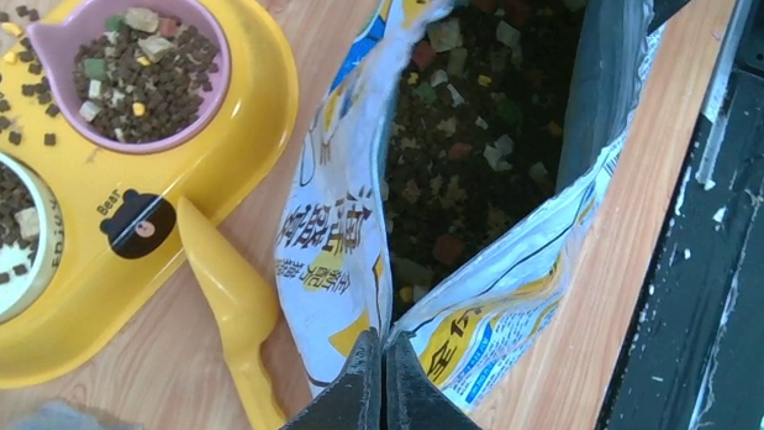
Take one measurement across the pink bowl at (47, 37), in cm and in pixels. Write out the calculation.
True size ≈ 12.7 cm
Edge pixels: (63, 113), (210, 14)
Size in pixels = √((210 - 63)² + (113 - 14)²) = 177 px
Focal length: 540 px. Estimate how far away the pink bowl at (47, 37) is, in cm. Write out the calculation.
Depth = focal length · true size / size in pixels = 540 · 12.7 / 177 = 38.7 cm
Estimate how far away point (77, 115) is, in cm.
38.1
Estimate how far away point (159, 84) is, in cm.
39.8
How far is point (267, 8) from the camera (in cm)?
43.9
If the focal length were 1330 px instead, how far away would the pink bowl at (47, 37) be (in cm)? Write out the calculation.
Depth = focal length · true size / size in pixels = 1330 · 12.7 / 177 = 95.4 cm
